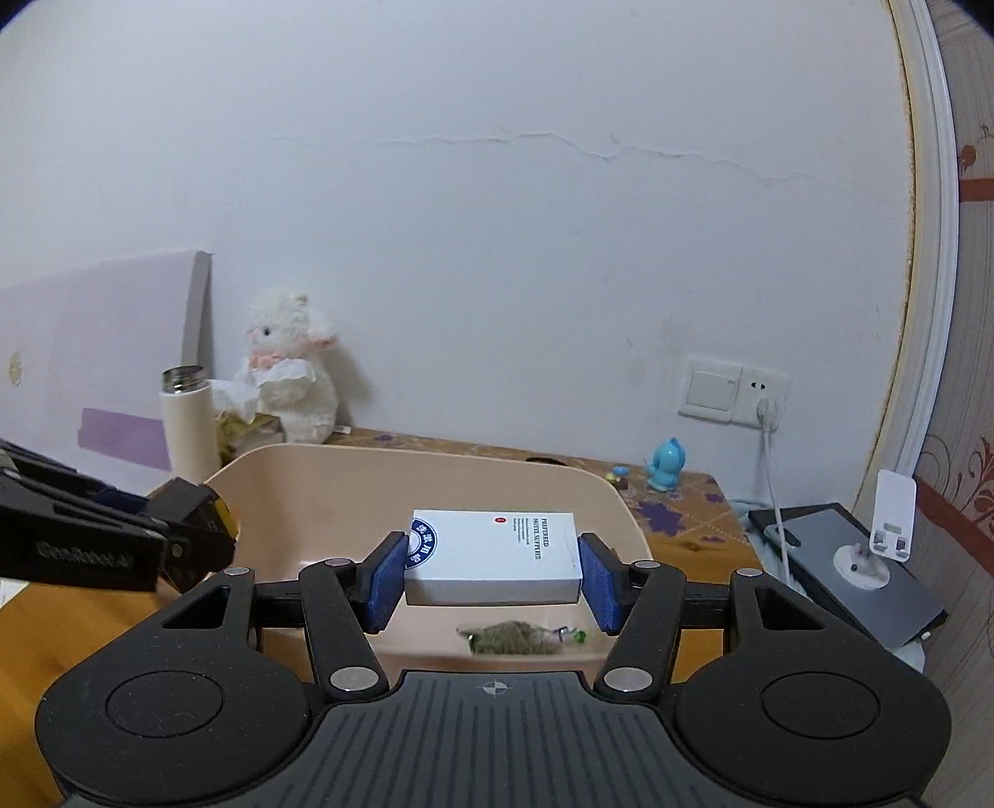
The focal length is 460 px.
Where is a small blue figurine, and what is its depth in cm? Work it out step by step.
Location: (668, 461)
Endpoints: (656, 490), (674, 437)
Span in the image = √((674 - 656)² + (490 - 437)²) = 56 px
Actual span ≈ 7.3 cm
Depth = focal length · actual span / span in the image = 460 · 7.3 / 56 = 60.0 cm
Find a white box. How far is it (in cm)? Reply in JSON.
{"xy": [464, 557], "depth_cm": 13.1}
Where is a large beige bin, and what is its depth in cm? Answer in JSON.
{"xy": [305, 506], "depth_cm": 36.8}
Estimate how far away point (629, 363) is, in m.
0.619
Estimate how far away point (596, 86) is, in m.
0.481
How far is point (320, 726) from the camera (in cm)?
4.6
